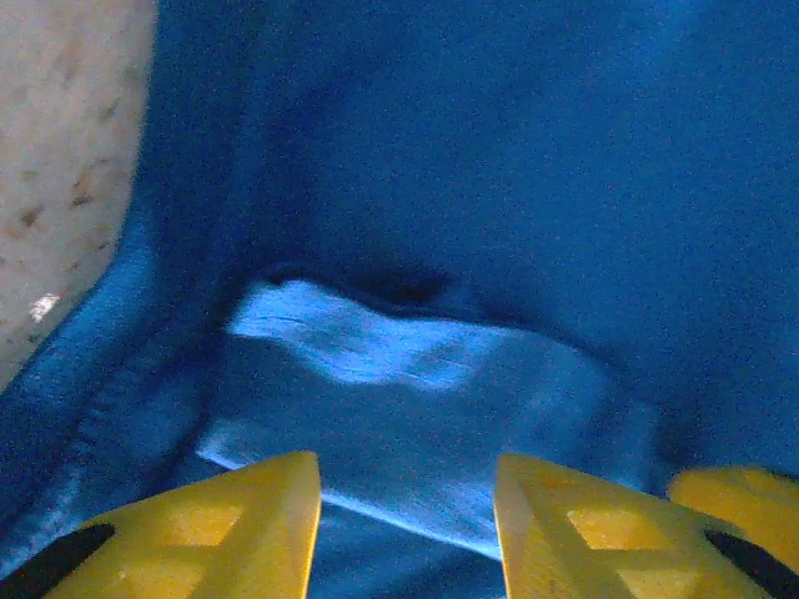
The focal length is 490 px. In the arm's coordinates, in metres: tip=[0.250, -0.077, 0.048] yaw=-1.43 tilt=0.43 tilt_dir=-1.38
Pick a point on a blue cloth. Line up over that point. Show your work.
Blue cloth: pixel (440, 236)
Where the gripper would land: (356, 394)
Offset right in the picture ~ 0.024 m
Offset up in the picture ~ 0.034 m
Picture right, in the arm's axes = (cos(yaw), sin(yaw)) = (cos(-1.43), sin(-1.43)) = (0.140, -0.990)
Picture up, in the arm's axes = (-sin(yaw), cos(yaw)) = (0.990, 0.140)
Move = offset right * picture right + offset up * picture up = 0.024 * (0.140, -0.990) + 0.034 * (0.990, 0.140) = (0.037, -0.019) m
Goal = tip + move = (0.250, -0.077) + (0.037, -0.019) = (0.287, -0.096) m
Length of the move = sqrt(0.037**2 + (-0.019)**2) = 0.042 m
Lined up to begin with (within 0.02 m)? 0.042 >= 0.02, so no
